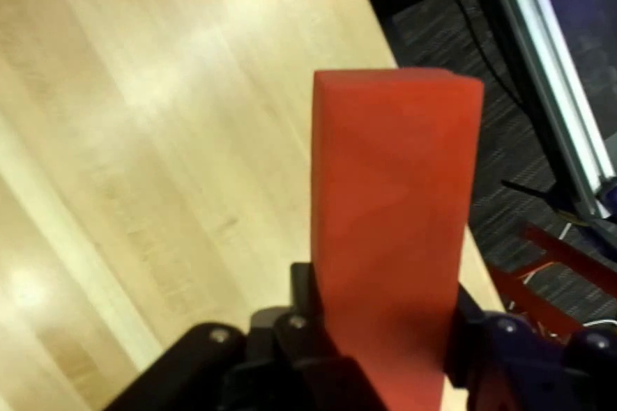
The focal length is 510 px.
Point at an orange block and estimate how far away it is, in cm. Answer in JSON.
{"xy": [396, 117], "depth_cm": 12.0}
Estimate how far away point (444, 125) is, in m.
0.12
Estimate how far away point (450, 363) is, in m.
0.14
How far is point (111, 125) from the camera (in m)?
0.36
